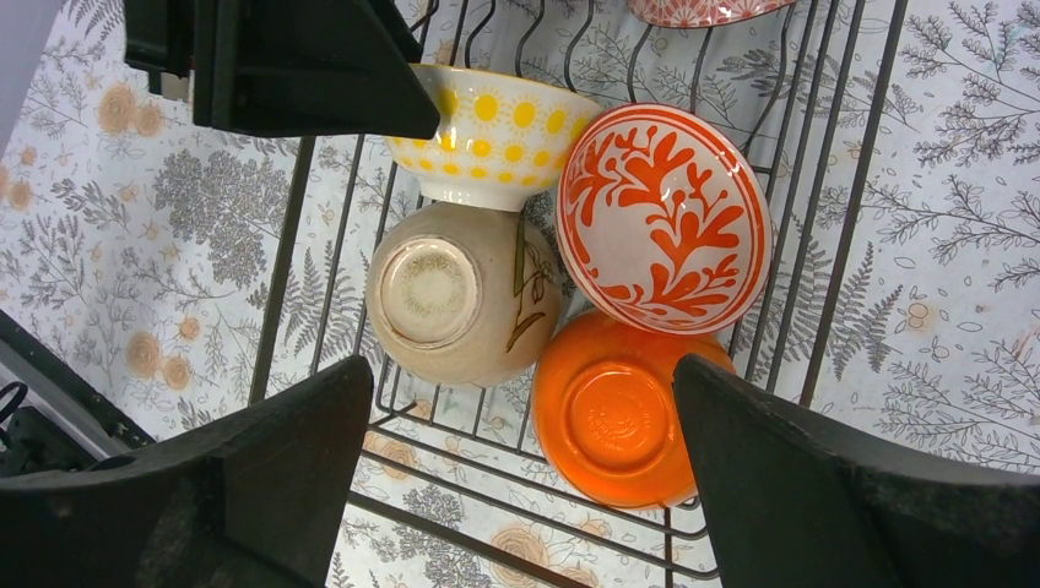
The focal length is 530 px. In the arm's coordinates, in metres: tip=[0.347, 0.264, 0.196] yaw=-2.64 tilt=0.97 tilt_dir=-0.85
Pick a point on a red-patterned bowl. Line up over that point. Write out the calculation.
Red-patterned bowl: pixel (662, 213)
Spot straight below the gripper: (597, 349)
Gap right in the picture ≈ 0.030 m
Gap up in the picture ≈ 0.075 m
Picture right, in the arm's axes = (cos(yaw), sin(yaw)) = (cos(-2.64), sin(-2.64)) = (-0.877, -0.481)
Picture up, in the arm's axes = (-sin(yaw), cos(yaw)) = (0.481, -0.877)
Move = gap right · picture right + gap up · picture up = 0.030 · (-0.877, -0.481) + 0.075 · (0.481, -0.877) = (0.010, -0.080) m
Goal = tip + move = (0.347, 0.264) + (0.010, -0.080) = (0.357, 0.184) m
Distance to move = √(0.010² + (-0.080)²) = 0.081 m
Lined up already (within 0.02 m)? 0.081 ≥ 0.02, so no
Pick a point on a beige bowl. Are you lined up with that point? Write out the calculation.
Beige bowl: pixel (464, 297)
Spot straight below the gripper: (597, 349)
Gap right in the picture ≈ -0.065 m
Gap up in the picture ≈ 0.028 m
Picture right, in the arm's axes = (cos(yaw), sin(yaw)) = (cos(-2.64), sin(-2.64)) = (-0.877, -0.481)
Picture up, in the arm's axes = (-sin(yaw), cos(yaw)) = (0.481, -0.877)
Move = gap right · picture right + gap up · picture up = -0.065 · (-0.877, -0.481) + 0.028 · (0.481, -0.877) = (0.070, 0.007) m
Goal = tip + move = (0.347, 0.264) + (0.070, 0.007) = (0.417, 0.271) m
Distance to move = √(0.070² + 0.007²) = 0.070 m
Lined up (within 0.02 m)? 0.070 ≥ 0.02, so no
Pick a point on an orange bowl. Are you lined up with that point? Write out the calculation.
Orange bowl: pixel (608, 429)
Spot straight below the gripper: (597, 349)
Gap right in the picture ≈ 0.006 m
Gap up in the picture ≈ -0.037 m
Picture right, in the arm's axes = (cos(yaw), sin(yaw)) = (cos(-2.64), sin(-2.64)) = (-0.877, -0.481)
Picture up, in the arm's axes = (-sin(yaw), cos(yaw)) = (0.481, -0.877)
Move = gap right · picture right + gap up · picture up = 0.006 · (-0.877, -0.481) + (-0.037) · (0.481, -0.877) = (-0.023, 0.030) m
Goal = tip + move = (0.347, 0.264) + (-0.023, 0.030) = (0.324, 0.294) m
Distance to move = √((-0.023)² + 0.030²) = 0.038 m
Lined up (within 0.02 m)? 0.038 ≥ 0.02, so no
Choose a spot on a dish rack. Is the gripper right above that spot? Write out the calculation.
Dish rack: pixel (824, 36)
Spot straight below the gripper: (597, 349)
Gap right in the picture ≈ 0.121 m
Gap up in the picture ≈ 0.178 m
Picture right, in the arm's axes = (cos(yaw), sin(yaw)) = (cos(-2.64), sin(-2.64)) = (-0.877, -0.481)
Picture up, in the arm's axes = (-sin(yaw), cos(yaw)) = (0.481, -0.877)
Move = gap right · picture right + gap up · picture up = 0.121 · (-0.877, -0.481) + 0.178 · (0.481, -0.877) = (-0.020, -0.214) m
Goal = tip + move = (0.347, 0.264) + (-0.020, -0.214) = (0.327, 0.050) m
Distance to move = √((-0.020)² + (-0.214)²) = 0.215 m
Lined up (within 0.02 m)? 0.215 ≥ 0.02, so no
